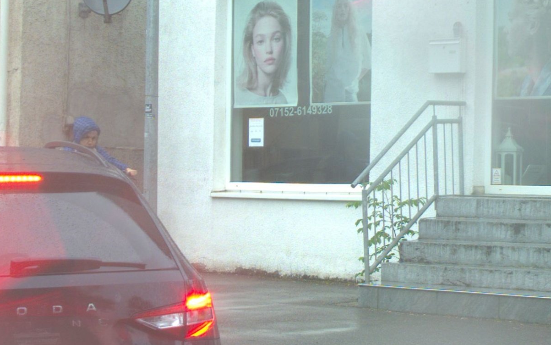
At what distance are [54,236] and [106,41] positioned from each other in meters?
15.0

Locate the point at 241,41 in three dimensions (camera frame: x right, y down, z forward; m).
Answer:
(-0.37, -1.41, 16.97)

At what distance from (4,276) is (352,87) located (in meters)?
10.8

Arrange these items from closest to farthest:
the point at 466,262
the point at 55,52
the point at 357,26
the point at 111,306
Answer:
the point at 111,306 < the point at 466,262 < the point at 357,26 < the point at 55,52

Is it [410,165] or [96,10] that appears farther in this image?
[96,10]

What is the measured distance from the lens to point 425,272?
13.3 m

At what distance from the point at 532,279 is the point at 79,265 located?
7655 mm

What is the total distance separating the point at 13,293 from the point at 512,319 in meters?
7.56

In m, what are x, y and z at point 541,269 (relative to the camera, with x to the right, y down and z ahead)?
(2.19, 0.79, 12.89)

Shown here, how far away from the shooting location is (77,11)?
19.8m

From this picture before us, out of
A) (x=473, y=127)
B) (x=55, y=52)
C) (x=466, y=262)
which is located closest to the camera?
(x=466, y=262)

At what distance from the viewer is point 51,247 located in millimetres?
5439

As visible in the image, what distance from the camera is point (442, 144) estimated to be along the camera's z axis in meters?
15.0

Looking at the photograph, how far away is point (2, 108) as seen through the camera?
19.6 meters

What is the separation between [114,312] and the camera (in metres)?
5.55

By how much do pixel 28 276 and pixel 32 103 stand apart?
553 inches

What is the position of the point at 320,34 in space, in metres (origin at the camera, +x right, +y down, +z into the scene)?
(0.56, -1.69, 19.41)

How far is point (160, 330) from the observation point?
18.3 ft

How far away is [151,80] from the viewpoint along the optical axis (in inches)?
828

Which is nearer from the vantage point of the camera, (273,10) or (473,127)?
(473,127)

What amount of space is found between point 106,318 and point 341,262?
10365 millimetres

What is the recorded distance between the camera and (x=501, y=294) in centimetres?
1259

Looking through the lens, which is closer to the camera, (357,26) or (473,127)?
(473,127)
